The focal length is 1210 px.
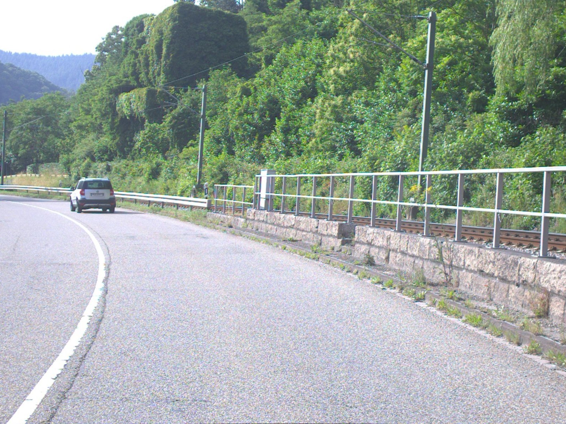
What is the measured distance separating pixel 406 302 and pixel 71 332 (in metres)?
4.98

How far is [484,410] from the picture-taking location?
330 inches

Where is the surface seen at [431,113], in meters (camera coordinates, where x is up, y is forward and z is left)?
(4.32, 53.75, -6.59)

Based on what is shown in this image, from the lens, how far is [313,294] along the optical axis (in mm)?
16943

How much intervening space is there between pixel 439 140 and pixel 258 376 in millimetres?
39579

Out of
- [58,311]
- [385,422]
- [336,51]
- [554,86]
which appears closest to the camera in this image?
[385,422]

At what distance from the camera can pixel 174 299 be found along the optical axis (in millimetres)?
16176

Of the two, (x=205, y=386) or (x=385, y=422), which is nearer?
(x=385, y=422)

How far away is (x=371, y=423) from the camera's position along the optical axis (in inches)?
309

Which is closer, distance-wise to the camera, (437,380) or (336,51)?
(437,380)

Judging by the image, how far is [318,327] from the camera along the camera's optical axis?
13163 mm

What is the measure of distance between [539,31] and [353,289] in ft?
73.5

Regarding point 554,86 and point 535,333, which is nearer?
point 535,333

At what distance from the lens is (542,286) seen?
13551mm

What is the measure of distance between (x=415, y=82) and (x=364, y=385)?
45.6 meters

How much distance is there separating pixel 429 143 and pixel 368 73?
1779cm

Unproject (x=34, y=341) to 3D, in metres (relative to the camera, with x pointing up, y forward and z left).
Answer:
(-1.27, 11.92, 2.44)

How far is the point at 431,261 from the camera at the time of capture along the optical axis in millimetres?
18956

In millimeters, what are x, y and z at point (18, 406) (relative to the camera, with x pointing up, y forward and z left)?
(-1352, 8498, 1853)

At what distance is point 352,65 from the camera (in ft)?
208

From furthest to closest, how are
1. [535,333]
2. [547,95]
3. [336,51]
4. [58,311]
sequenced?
[336,51]
[547,95]
[58,311]
[535,333]

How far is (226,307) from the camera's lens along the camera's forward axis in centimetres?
1510

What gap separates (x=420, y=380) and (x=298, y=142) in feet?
201
